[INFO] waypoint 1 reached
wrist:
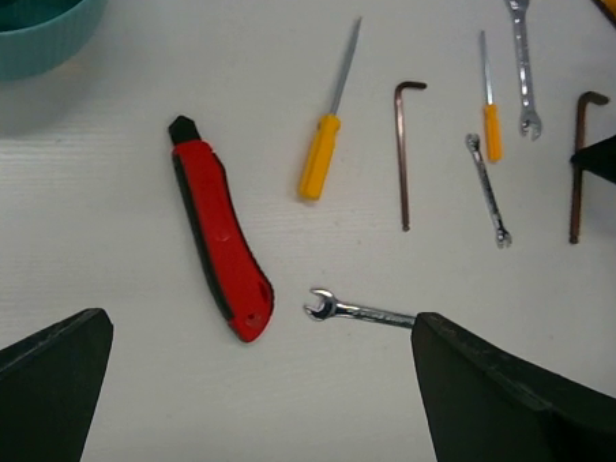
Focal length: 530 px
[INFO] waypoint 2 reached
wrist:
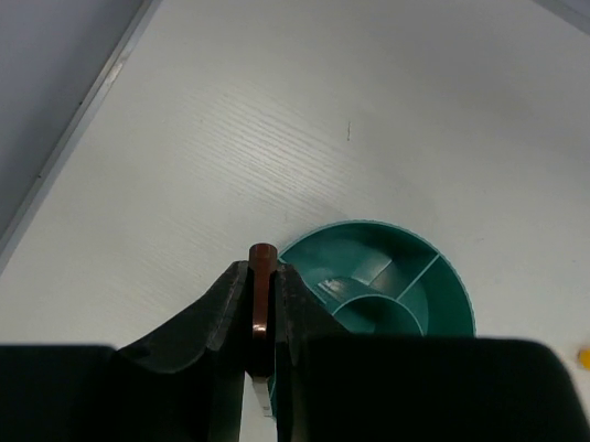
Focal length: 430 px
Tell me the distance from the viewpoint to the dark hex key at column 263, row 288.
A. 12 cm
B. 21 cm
A
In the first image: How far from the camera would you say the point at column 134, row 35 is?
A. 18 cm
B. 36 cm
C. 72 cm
B
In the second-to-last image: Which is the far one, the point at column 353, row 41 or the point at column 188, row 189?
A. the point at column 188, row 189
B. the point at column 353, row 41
B
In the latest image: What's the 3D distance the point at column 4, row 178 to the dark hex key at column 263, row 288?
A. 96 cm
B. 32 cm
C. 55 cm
B
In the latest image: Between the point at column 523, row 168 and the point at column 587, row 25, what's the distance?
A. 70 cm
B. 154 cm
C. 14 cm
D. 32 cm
C
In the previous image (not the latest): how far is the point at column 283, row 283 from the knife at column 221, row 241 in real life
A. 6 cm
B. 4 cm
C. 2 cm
A
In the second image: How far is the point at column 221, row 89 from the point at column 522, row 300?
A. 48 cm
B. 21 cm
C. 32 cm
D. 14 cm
C
